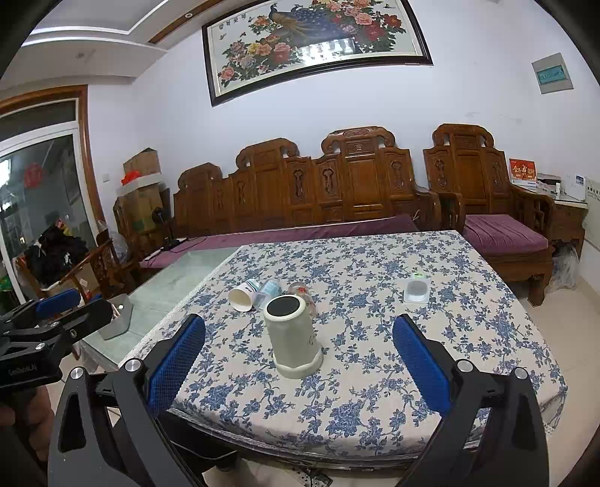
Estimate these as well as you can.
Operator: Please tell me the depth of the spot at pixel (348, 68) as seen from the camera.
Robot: That's 1.25 meters.
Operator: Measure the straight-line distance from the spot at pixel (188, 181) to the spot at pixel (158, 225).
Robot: Approximately 0.51 meters.
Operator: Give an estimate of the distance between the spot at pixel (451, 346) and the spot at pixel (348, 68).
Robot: roughly 1.77 meters
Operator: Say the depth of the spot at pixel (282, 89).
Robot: It's 1.44 meters away.
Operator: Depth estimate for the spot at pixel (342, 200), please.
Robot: That's 1.56 meters.
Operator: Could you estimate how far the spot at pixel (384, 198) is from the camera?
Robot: 1.46 meters or so.
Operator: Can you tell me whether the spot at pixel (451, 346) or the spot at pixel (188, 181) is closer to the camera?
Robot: The spot at pixel (451, 346) is closest.
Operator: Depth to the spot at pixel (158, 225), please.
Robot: The spot at pixel (158, 225) sits about 1.87 meters away.
